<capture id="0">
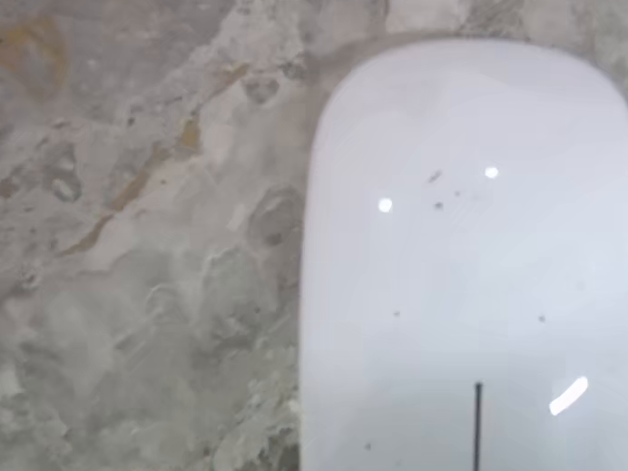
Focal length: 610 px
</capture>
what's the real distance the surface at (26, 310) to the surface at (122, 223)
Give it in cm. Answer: 2.4 cm
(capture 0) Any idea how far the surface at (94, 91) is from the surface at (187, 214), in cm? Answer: 2.6 cm
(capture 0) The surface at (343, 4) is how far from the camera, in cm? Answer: 11.2 cm
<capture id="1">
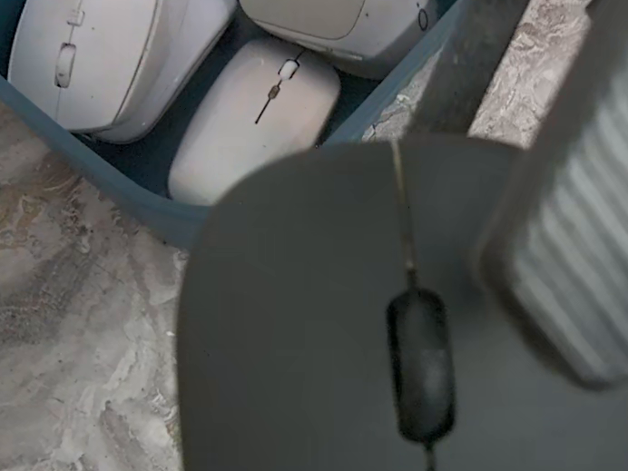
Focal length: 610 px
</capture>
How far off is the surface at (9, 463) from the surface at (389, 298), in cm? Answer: 24.9 cm
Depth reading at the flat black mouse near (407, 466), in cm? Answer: 6.4 cm
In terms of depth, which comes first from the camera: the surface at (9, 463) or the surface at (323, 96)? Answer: the surface at (9, 463)
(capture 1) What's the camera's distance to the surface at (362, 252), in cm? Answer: 6.7 cm
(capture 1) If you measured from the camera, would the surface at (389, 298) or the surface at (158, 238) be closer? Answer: the surface at (389, 298)
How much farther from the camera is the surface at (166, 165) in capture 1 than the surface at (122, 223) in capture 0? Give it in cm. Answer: 19.1 cm
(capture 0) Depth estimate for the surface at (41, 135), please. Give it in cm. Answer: 12.5 cm
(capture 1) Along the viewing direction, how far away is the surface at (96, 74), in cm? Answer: 27.7 cm
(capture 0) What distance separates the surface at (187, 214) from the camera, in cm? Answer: 12.1 cm
